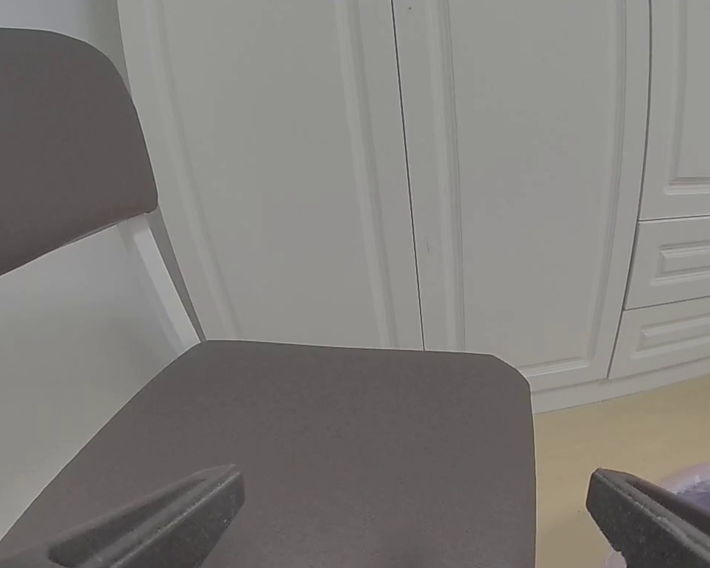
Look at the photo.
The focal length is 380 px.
* **the spot at (689, 522) z distance from camera:** 46 mm.
* **which farther the spot at (525, 259) vs the spot at (483, 459):** The spot at (525, 259).
* **depth of the spot at (401, 177):** 549 mm.
* **the spot at (286, 376) camera range:** 348 mm.
* **the spot at (496, 457) depth (from camera):** 228 mm.
* **estimated 3D distance, the spot at (483, 459) to the spot at (525, 259):** 449 mm.
* **depth to the spot at (679, 286):** 595 mm.
